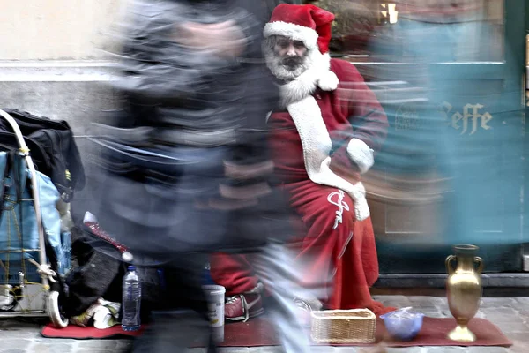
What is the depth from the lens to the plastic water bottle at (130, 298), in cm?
496.5
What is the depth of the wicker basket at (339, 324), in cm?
482.0
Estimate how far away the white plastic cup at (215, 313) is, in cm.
476.6
